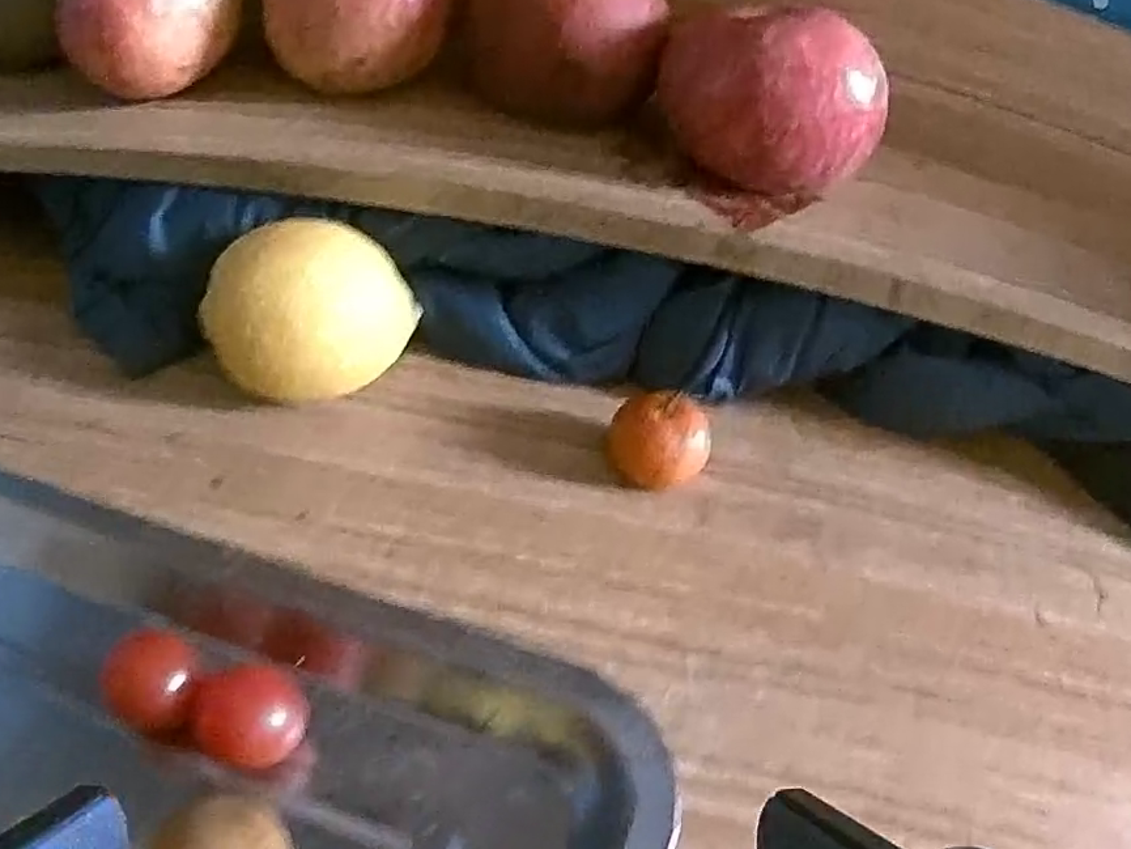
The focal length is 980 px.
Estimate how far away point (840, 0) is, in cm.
28.1
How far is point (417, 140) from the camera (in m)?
0.29
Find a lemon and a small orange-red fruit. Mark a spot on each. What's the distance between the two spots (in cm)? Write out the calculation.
Lemon: pixel (306, 308), depth ~ 27.1 cm
Small orange-red fruit: pixel (659, 438), depth ~ 27.2 cm
Offset across the image ~ 10.7 cm
Depth offset = 27.2 - 27.1 = 0.1 cm
Straight-line distance = sqrt(offset across the image**2 + depth offset**2) = sqrt(10.7**2 + 0.1**2) = 10.7 cm
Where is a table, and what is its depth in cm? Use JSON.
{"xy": [887, 605], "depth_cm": 25.8}
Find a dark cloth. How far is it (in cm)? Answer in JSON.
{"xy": [692, 329], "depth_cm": 29.6}
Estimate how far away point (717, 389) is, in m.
0.30
